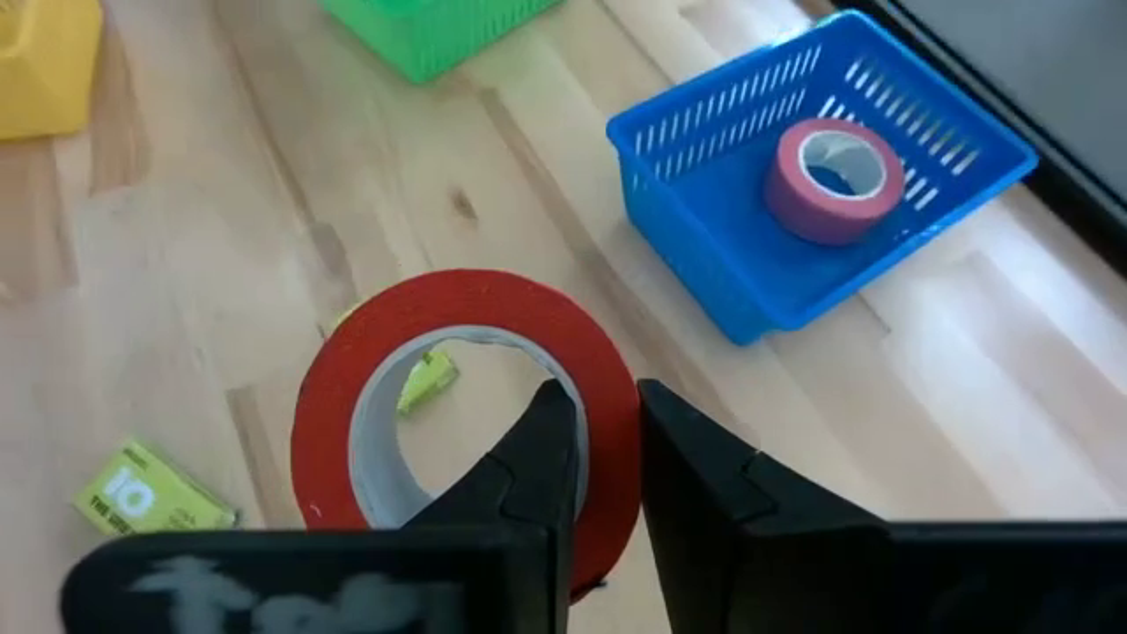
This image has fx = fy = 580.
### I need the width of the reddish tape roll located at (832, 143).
I'd estimate 5.9 cm.

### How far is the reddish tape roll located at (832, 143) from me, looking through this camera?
It's roughly 28.5 cm from the lens.

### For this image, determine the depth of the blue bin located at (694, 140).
About 27.8 cm from the camera.

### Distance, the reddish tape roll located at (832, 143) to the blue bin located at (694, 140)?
About 7.1 cm.

